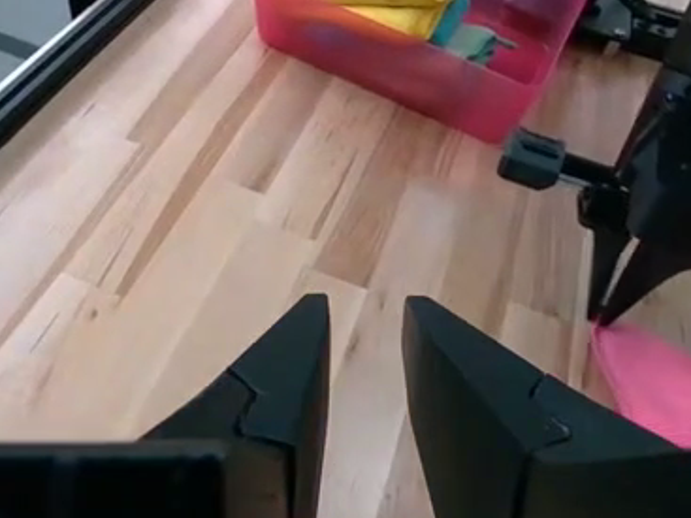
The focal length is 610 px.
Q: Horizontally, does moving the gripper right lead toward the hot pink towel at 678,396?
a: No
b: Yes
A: b: Yes
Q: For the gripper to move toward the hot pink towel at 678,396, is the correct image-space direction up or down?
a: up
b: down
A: b: down
